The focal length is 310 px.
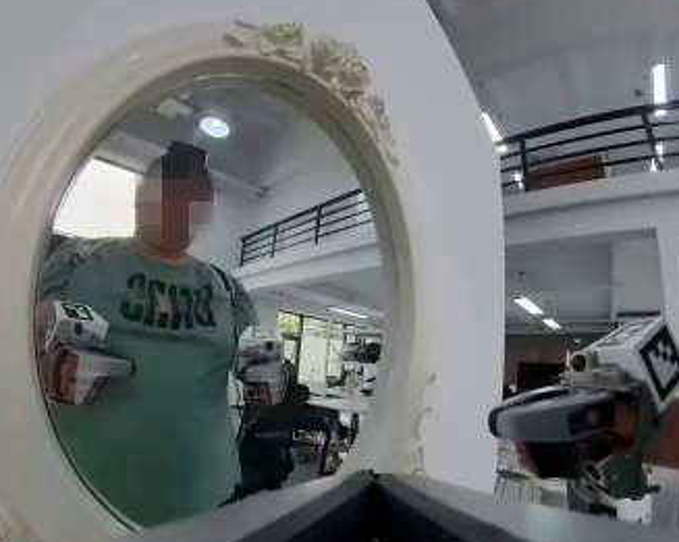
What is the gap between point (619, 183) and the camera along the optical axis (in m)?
2.081

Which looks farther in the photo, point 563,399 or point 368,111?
point 368,111

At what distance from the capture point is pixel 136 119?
0.901 ft

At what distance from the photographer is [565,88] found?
3491 mm

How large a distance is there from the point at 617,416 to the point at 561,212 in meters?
2.886

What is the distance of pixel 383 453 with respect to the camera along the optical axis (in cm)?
40.7

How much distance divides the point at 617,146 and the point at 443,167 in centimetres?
312.4

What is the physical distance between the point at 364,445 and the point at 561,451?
0.281 metres

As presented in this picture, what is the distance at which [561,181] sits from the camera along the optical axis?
2650 mm

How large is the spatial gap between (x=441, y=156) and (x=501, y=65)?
4.264 metres

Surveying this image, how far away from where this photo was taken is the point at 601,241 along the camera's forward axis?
2262 millimetres

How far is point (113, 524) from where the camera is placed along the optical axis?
0.596ft

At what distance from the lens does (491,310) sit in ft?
2.807

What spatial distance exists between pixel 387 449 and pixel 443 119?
2.350ft

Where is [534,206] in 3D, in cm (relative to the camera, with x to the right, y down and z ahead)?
(175.4, -63.5, 256.8)

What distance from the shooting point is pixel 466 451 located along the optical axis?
2.073 feet

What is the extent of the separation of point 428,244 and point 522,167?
310.0 centimetres

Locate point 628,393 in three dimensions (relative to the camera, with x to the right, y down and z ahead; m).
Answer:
(0.253, 0.099, 0.197)

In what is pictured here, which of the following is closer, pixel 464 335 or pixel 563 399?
pixel 563 399

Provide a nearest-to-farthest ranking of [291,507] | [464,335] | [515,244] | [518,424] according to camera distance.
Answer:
[291,507] < [518,424] < [464,335] < [515,244]

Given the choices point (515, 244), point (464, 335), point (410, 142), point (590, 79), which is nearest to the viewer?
point (410, 142)

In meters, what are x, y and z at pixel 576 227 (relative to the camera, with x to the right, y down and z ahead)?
(2.022, -0.441, 2.314)

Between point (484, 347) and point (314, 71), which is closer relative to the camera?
point (314, 71)
